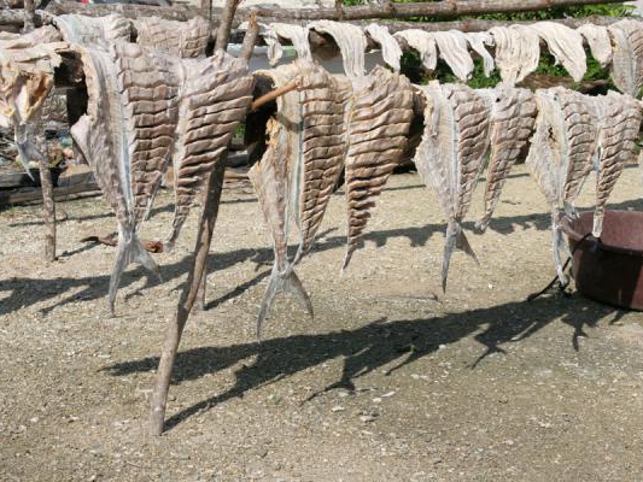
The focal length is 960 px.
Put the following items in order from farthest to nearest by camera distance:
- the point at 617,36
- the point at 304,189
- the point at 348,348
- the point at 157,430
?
the point at 617,36
the point at 348,348
the point at 157,430
the point at 304,189

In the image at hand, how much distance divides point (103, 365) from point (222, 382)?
2.21ft

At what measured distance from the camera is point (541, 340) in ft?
18.1

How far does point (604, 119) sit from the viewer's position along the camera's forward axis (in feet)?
13.1

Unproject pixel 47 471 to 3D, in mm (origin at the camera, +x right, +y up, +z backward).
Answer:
(-1121, -946, -3911)

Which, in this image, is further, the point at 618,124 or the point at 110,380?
the point at 110,380

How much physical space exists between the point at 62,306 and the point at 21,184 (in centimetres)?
300

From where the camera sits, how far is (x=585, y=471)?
406 centimetres

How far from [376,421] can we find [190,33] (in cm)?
230

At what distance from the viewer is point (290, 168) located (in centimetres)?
344

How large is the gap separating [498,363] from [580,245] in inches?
51.8

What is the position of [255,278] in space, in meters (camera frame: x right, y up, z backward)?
(-0.45, -0.26, -6.49)

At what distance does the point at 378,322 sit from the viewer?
5.73 m

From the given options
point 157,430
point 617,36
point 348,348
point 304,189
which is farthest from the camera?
point 617,36

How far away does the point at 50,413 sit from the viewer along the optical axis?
4410 mm

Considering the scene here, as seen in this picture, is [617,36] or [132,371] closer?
[132,371]

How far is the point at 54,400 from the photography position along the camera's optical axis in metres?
4.55

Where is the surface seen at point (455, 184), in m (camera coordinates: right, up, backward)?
(0.51, 0.21, -3.65)

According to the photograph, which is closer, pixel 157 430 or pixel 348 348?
pixel 157 430

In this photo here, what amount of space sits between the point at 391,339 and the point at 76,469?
6.93 ft

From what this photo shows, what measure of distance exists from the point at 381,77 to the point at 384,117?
0.49 feet

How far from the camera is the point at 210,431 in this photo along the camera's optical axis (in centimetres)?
427

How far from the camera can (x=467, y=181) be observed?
368 cm
